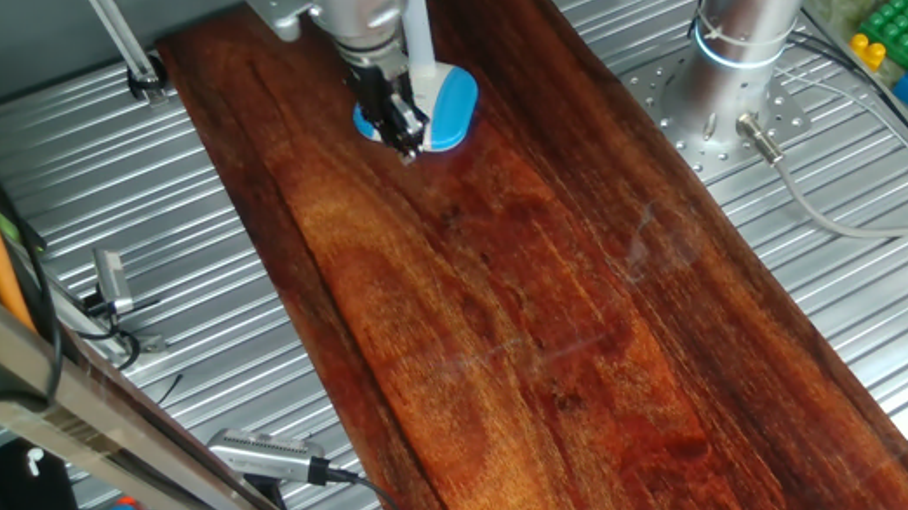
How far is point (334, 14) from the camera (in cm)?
73.1
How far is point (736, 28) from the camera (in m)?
1.025
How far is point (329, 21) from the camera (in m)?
0.744
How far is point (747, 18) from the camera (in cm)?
100.4
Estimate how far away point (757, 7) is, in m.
0.986
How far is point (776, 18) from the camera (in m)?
1.001
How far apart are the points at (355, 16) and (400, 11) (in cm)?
4.9
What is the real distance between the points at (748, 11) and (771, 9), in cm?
2.7
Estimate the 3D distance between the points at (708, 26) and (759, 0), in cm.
9.7
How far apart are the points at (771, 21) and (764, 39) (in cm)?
3.1
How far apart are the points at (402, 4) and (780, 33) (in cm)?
52.1
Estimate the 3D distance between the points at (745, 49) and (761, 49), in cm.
2.0
